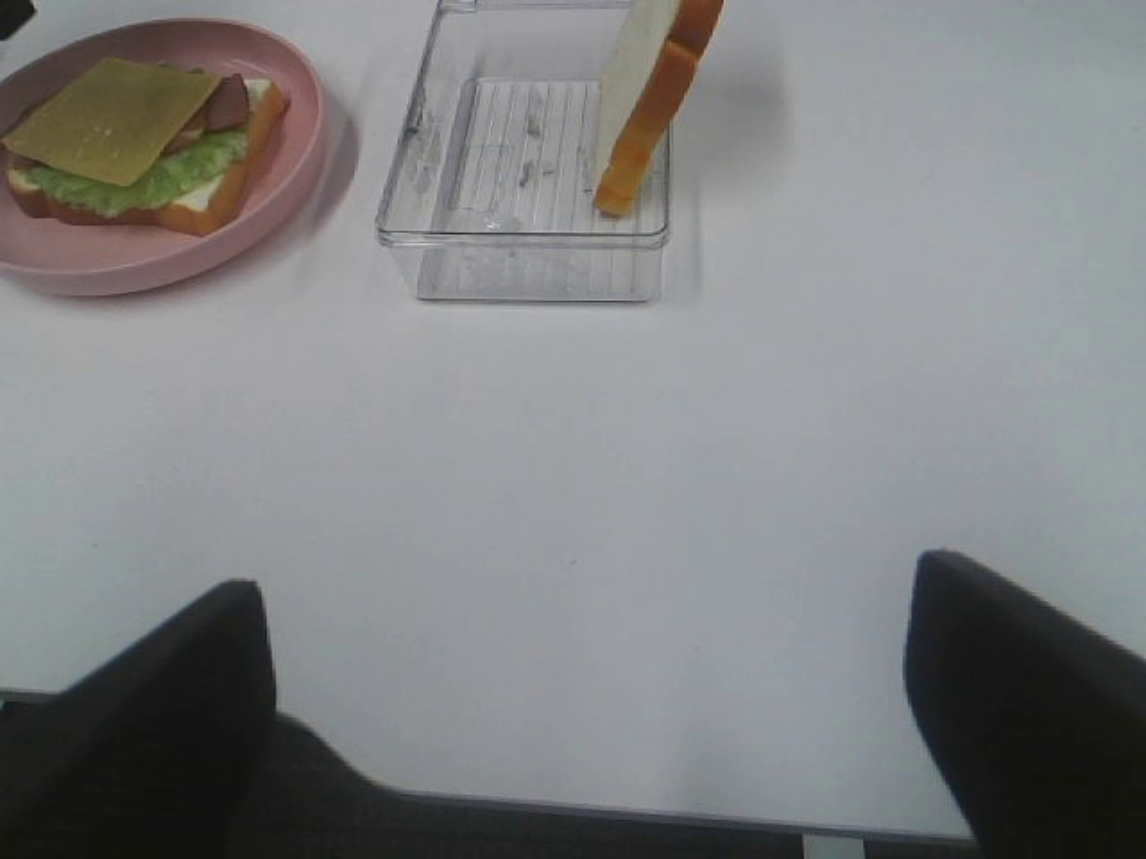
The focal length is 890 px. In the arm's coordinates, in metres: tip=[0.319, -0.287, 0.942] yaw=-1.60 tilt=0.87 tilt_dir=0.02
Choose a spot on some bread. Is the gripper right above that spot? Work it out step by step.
Bread: at (667, 34)
Going straight down, the gripper lands at: (599, 787)
Offset right in the picture ≈ 0.037 m
Offset up in the picture ≈ 0.281 m
Picture right, in the arm's axes = (cos(yaw), sin(yaw)) = (cos(-1.60), sin(-1.60)) = (-0.029, -1.000)
Picture up, in the arm's axes = (-sin(yaw), cos(yaw)) = (1.000, -0.029)
Move = offset right × picture right + offset up × picture up = 0.037 × (-0.029, -1.000) + 0.281 × (1.000, -0.029) = (0.280, -0.045) m
Target = tip + move = (0.319, -0.287) + (0.280, -0.045) = (0.599, -0.332) m
Distance to move = √(0.280² + (-0.045)²) = 0.284 m
Lined up (within 0.02 m)? 0.284 ≥ 0.02, so no
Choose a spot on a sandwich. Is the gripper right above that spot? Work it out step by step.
Sandwich: at (136, 144)
Going straight down, the gripper lands at: (599, 787)
Offset right in the picture ≈ -0.225 m
Offset up in the picture ≈ 0.303 m
Picture right, in the arm's axes = (cos(yaw), sin(yaw)) = (cos(-1.60), sin(-1.60)) = (-0.029, -1.000)
Picture up, in the arm's axes = (-sin(yaw), cos(yaw)) = (1.000, -0.029)
Move = offset right × picture right + offset up × picture up = -0.225 × (-0.029, -1.000) + 0.303 × (1.000, -0.029) = (0.310, 0.216) m
Target = tip + move = (0.319, -0.287) + (0.310, 0.216) = (0.629, -0.071) m
Distance to move = √(0.310² + 0.216²) = 0.378 m
Lined up (within 0.02 m)? 0.378 ≥ 0.02, so no
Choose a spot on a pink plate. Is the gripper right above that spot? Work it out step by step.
Pink plate: at (58, 258)
Going straight down, the gripper lands at: (599, 787)
Offset right in the picture ≈ -0.266 m
Offset up in the picture ≈ 0.252 m
Picture right, in the arm's axes = (cos(yaw), sin(yaw)) = (cos(-1.60), sin(-1.60)) = (-0.029, -1.000)
Picture up, in the arm's axes = (-sin(yaw), cos(yaw)) = (1.000, -0.029)
Move = offset right × picture right + offset up × picture up = -0.266 × (-0.029, -1.000) + 0.252 × (1.000, -0.029) = (0.260, 0.259) m
Target = tip + move = (0.319, -0.287) + (0.260, 0.259) = (0.579, -0.028) m
Distance to move = √(0.260² + 0.259²) = 0.367 m
Lined up (within 0.02 m)? 0.367 ≥ 0.02, so no
